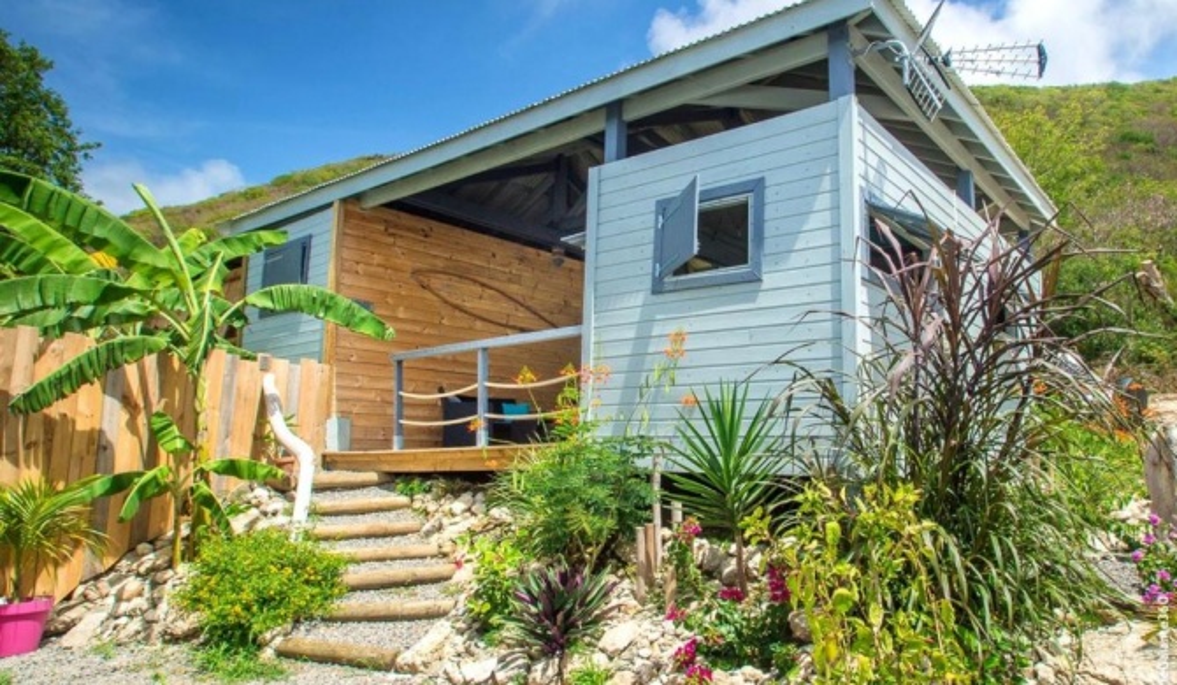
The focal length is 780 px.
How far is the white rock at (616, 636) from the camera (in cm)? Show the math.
Endpoints: (600, 649), (637, 622)
True size ≈ 28.5 cm
Size in pixels = sqrt((637 - 600)^2 + (649 - 622)^2) = 46 px
Distance from the camera = focal length * true size / size in pixels = 780 * 28.5 / 46 = 483.3 cm
